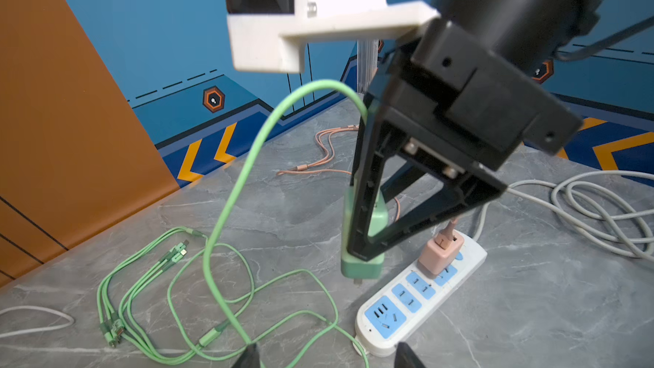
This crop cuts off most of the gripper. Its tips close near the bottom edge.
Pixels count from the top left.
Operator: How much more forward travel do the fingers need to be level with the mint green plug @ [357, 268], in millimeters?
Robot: 64 millimeters
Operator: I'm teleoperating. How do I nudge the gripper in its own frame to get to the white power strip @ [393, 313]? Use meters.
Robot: 0.071 meters right, then 0.125 meters down, then 0.136 meters forward
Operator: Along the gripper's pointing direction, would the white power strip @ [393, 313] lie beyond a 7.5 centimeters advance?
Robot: yes
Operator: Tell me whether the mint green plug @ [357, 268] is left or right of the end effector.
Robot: right
